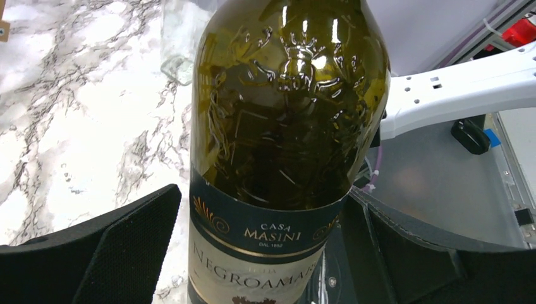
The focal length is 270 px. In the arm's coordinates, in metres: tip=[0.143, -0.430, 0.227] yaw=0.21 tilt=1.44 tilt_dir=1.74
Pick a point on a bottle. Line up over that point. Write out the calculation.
Bottle: at (292, 74)
Spot straight below the gripper: (257, 190)
Gap right in the picture ≈ -0.016 m (measured parallel to the ground, though from here the point appears right of the landing spot)
Gap up in the picture ≈ -0.006 m (measured parallel to the ground, though from here the point appears above the landing spot)
Picture right, in the arm's axes = (cos(yaw), sin(yaw)) = (cos(0.21), sin(0.21)) = (0.978, 0.208)
Picture up, in the arm's axes = (-sin(yaw), cos(yaw)) = (-0.208, 0.978)
Move = gap right · picture right + gap up · picture up = -0.016 · (0.978, 0.208) + (-0.006) · (-0.208, 0.978) = (-0.014, -0.009) m
Target = tip + move = (0.143, -0.430) + (-0.014, -0.009) = (0.129, -0.439) m
Length of the move = √((-0.014)² + (-0.009)²) = 0.017 m
Lined up already (within 0.02 m)? 0.017 < 0.02, so yes
